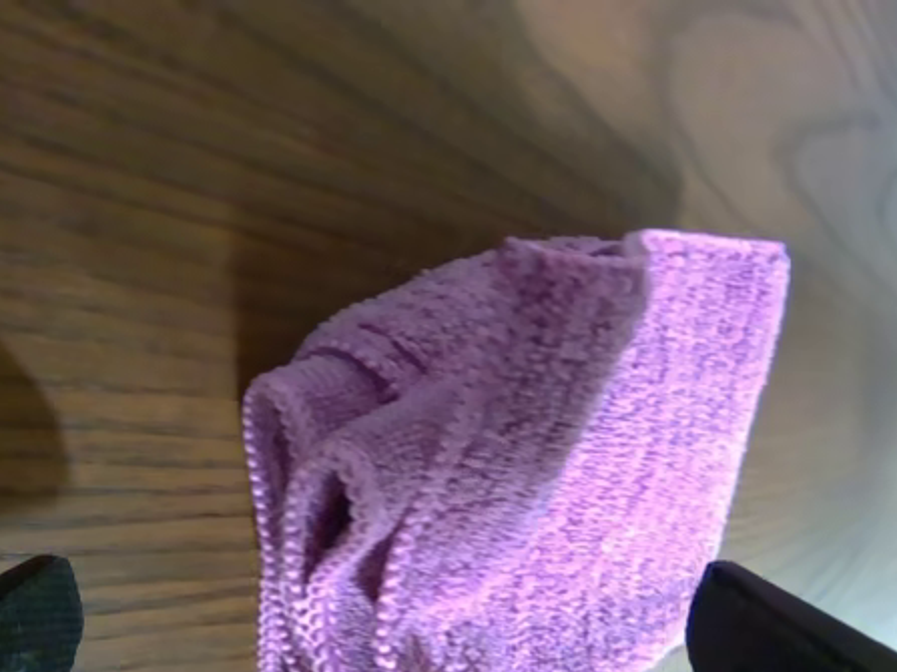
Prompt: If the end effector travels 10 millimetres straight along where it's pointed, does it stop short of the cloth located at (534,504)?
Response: yep

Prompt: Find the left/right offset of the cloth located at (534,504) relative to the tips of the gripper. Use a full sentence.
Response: Centering the tool tip on the cloth located at (534,504) calls for a sideways translation of 2.8 centimetres right.

